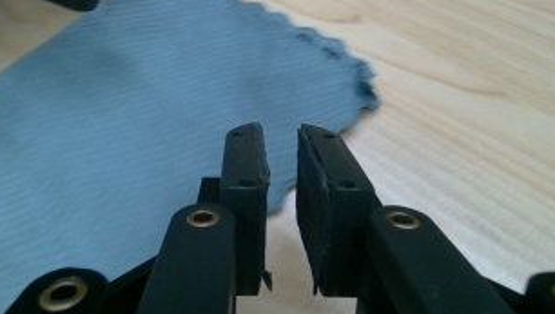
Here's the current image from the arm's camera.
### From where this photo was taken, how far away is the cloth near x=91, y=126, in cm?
14.7 cm

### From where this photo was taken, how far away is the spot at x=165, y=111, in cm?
15.1 cm

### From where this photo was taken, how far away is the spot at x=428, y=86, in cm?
15.8 cm

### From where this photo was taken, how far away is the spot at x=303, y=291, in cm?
12.3 cm

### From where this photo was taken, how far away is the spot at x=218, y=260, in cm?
6.1 cm

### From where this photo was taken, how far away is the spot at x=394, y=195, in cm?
13.7 cm

